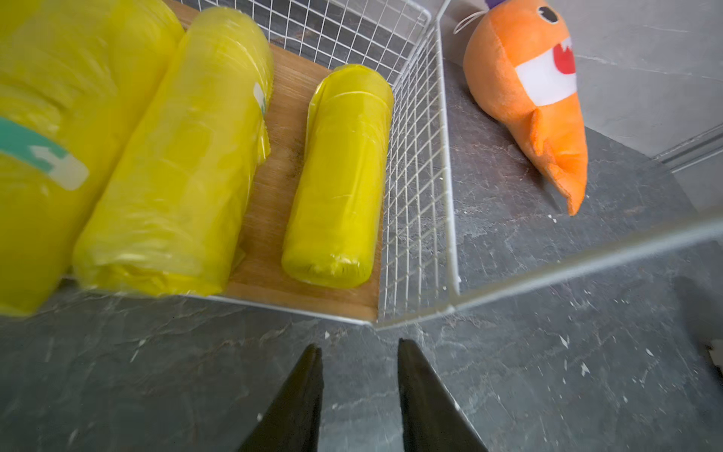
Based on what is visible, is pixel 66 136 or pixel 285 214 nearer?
pixel 66 136

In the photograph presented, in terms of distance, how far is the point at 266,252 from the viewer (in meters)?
0.143

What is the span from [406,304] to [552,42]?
0.955 feet

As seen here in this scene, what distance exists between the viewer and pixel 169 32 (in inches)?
5.20

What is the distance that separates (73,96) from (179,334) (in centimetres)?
10.0

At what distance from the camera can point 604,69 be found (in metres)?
0.399

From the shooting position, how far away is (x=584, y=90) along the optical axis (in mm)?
428

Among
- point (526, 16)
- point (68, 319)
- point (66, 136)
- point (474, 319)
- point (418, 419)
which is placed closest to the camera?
point (418, 419)

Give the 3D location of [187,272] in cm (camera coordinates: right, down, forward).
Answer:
(-5.7, 1.7, 8.4)

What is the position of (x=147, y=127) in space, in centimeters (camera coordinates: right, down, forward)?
(-8.5, -3.3, 10.0)

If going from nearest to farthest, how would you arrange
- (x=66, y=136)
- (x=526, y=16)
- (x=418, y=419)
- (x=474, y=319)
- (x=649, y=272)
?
(x=418, y=419)
(x=66, y=136)
(x=474, y=319)
(x=526, y=16)
(x=649, y=272)

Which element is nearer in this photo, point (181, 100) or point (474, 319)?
point (181, 100)

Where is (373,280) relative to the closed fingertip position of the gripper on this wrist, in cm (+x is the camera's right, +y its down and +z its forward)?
(0.8, -1.3, 6.4)

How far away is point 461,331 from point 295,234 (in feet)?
0.459

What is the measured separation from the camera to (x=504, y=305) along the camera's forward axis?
0.207m

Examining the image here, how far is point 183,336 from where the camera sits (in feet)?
0.401

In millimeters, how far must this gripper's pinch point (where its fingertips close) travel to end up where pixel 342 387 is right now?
59

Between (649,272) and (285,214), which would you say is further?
(649,272)

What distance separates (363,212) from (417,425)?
3.08 inches

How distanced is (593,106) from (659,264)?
0.271 meters

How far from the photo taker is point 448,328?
179 mm

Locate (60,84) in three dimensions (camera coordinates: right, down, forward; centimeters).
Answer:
(-10.8, -4.4, 9.1)

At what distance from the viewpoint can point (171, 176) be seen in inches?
3.51

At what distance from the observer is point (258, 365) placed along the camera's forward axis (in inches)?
5.06

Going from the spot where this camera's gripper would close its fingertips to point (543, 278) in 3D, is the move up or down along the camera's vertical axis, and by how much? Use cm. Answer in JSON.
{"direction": "up", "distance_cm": 3.5}

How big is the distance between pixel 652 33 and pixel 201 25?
1.848ft

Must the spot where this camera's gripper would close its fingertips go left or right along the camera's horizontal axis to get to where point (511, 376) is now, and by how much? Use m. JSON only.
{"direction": "right", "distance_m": 0.108}
